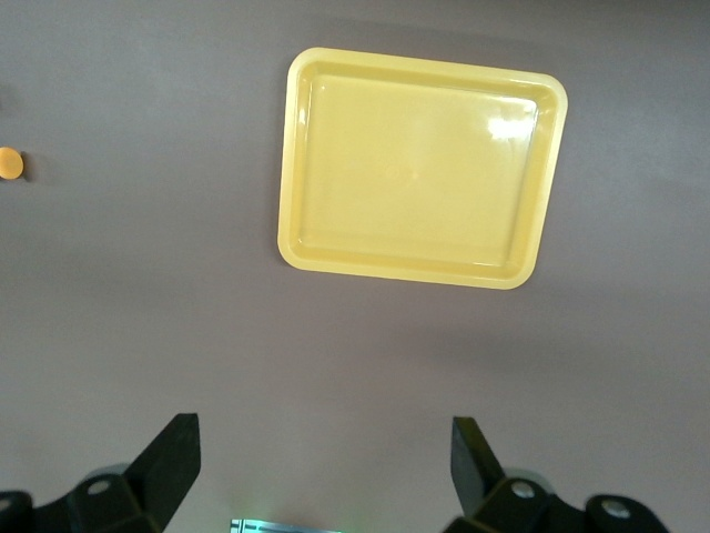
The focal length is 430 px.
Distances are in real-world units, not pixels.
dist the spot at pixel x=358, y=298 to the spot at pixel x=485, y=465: 48.1 cm
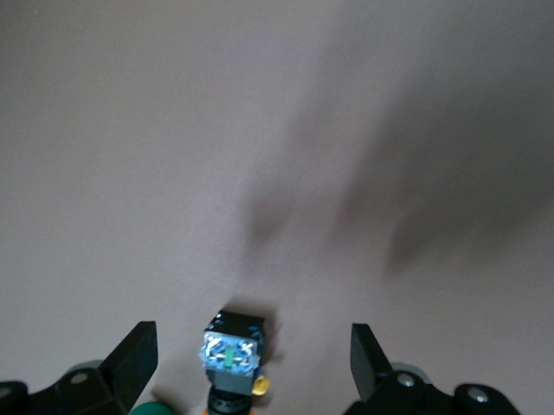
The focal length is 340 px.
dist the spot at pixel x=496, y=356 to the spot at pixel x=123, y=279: 24.8 cm
